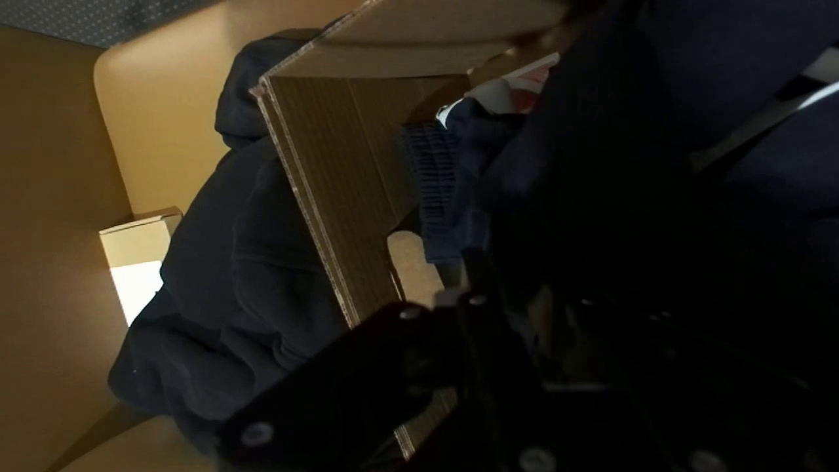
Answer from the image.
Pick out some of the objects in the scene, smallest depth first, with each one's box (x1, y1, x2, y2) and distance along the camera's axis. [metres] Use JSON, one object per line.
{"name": "cardboard box", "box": [254, 0, 580, 455], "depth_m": 0.285}
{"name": "dark navy clothing", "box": [109, 38, 347, 453], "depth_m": 0.354}
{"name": "cardboard box", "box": [100, 214, 182, 326], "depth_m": 0.619}

